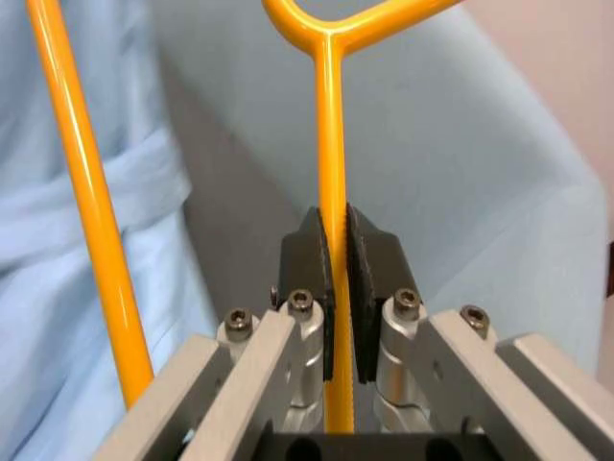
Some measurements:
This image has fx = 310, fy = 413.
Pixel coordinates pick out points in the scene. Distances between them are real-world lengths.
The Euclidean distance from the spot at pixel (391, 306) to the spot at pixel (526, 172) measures four hundred sixty-eight millimetres.
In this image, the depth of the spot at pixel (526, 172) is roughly four hundred forty-four millimetres.
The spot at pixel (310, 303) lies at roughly eighty-eight millimetres from the camera.
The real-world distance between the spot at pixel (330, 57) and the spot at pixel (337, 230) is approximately sixty millimetres.
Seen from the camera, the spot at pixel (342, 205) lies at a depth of one hundred thirty-three millimetres.
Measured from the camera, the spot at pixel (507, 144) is four hundred forty-eight millimetres away.
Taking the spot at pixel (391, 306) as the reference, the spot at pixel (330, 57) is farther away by fifty-one millimetres.
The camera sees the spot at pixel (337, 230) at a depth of one hundred thirty millimetres.
